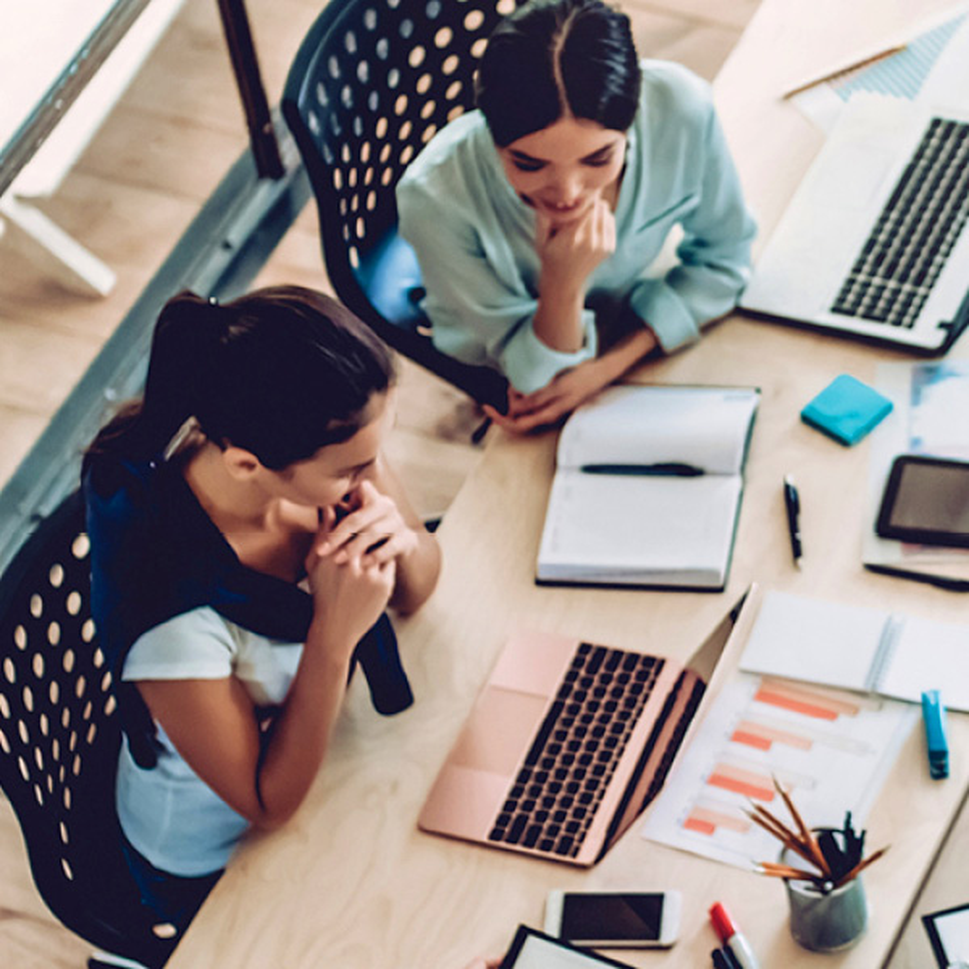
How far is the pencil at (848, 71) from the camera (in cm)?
400.1
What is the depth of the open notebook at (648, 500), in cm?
356.5
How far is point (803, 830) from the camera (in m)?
3.06
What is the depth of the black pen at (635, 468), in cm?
358.7
